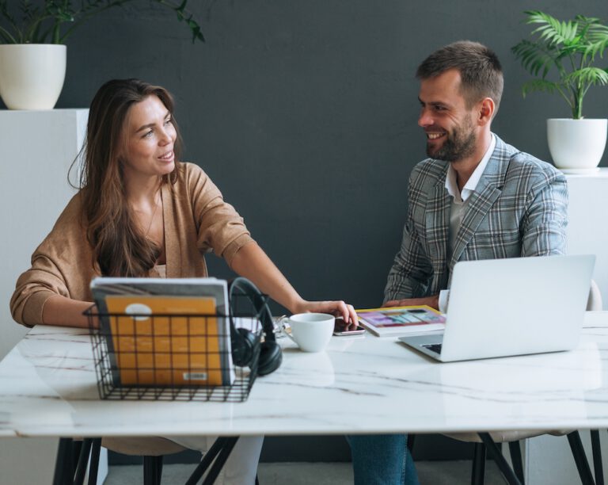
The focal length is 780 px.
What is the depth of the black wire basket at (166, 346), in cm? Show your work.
Edge pixels: (92, 348), (259, 351)
True size ≈ 29.9 cm
Apparent size = √((259 − 92)² + (351 − 348)²) = 167 px
Depth = focal length × true size / apparent size = 780 × 29.9 / 167 = 139.7 cm
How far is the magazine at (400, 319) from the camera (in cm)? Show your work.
Edge pixels: (359, 323), (445, 318)
True size ≈ 20.8 cm
Apparent size = √((445 − 359)² + (323 − 318)²) = 86 px
Depth = focal length × true size / apparent size = 780 × 20.8 / 86 = 188.7 cm
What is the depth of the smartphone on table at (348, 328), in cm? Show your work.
Edge pixels: (334, 326), (365, 331)
True size ≈ 7.2 cm
Apparent size = √((365 − 334)² + (331 − 326)²) = 31 px
Depth = focal length × true size / apparent size = 780 × 7.2 / 31 = 181.2 cm
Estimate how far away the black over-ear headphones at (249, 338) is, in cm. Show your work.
Edge pixels: (247, 280), (260, 376)
True size ≈ 18.8 cm
Apparent size = √((260 − 247)² + (376 − 280)²) = 97 px
Depth = focal length × true size / apparent size = 780 × 18.8 / 97 = 151.2 cm
